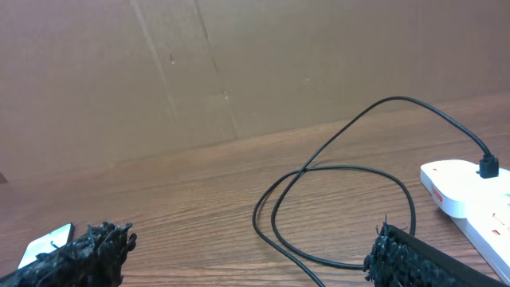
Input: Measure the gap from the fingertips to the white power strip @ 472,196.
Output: It's 274 millimetres.
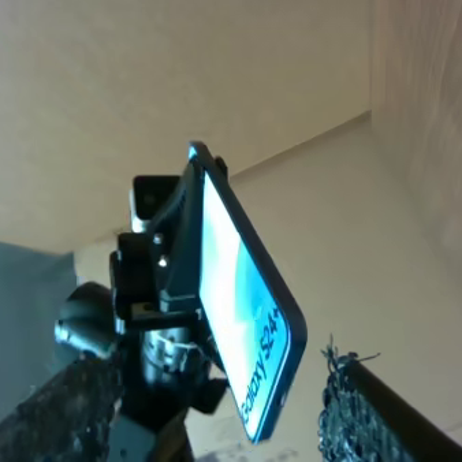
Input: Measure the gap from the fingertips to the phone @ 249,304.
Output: It's 101 millimetres.
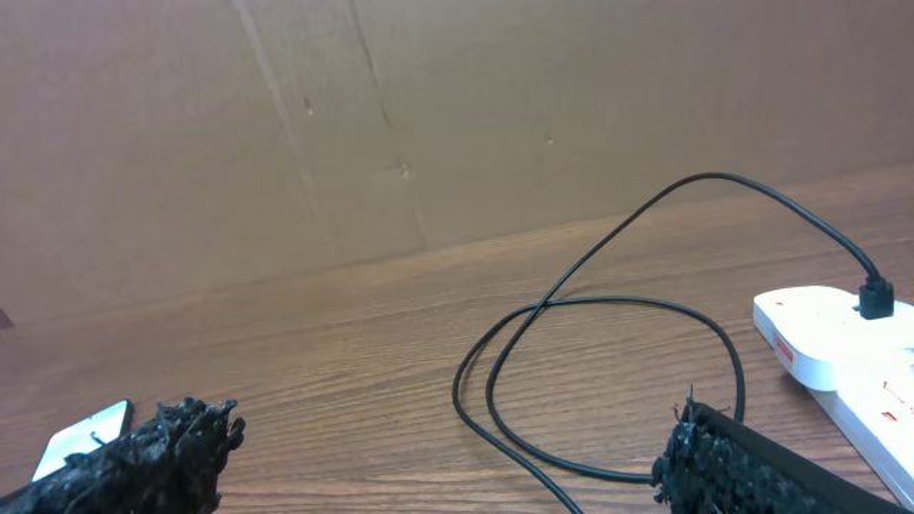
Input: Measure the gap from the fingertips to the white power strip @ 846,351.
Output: It's 274 millimetres.
